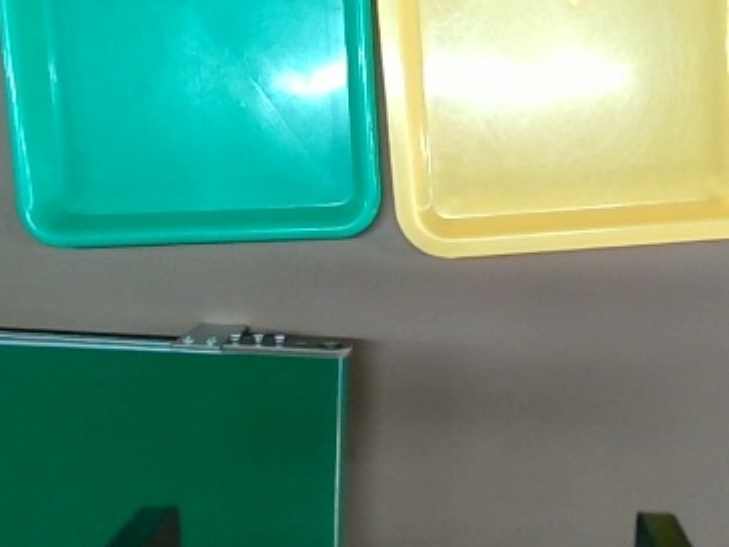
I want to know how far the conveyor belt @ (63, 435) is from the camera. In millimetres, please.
About 541 millimetres.

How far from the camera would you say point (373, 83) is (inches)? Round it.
About 21 inches.

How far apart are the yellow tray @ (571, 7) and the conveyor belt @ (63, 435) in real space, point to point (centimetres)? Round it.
About 45 centimetres.

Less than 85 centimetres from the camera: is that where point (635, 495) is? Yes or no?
Yes.

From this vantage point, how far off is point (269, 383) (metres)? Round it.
About 0.52 metres.

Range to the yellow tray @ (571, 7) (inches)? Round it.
About 20 inches.

